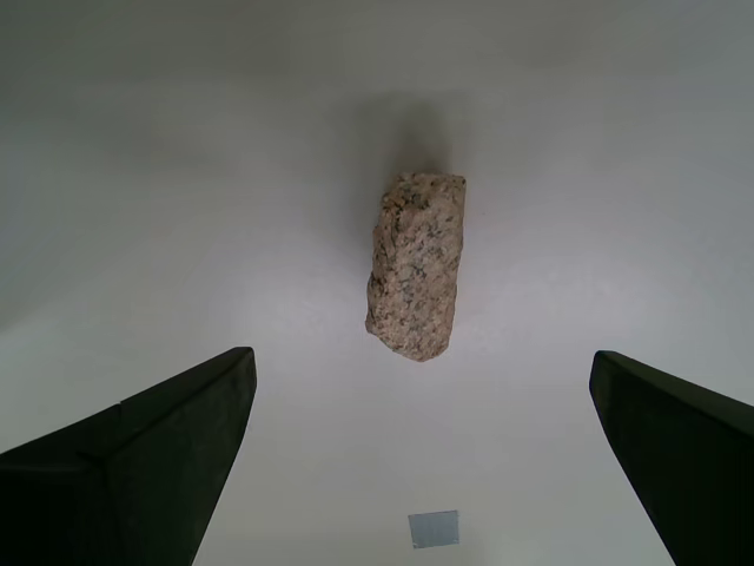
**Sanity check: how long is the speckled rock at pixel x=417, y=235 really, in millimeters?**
It's about 56 mm long.

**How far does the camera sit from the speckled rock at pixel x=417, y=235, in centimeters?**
Maybe 11.8 cm.

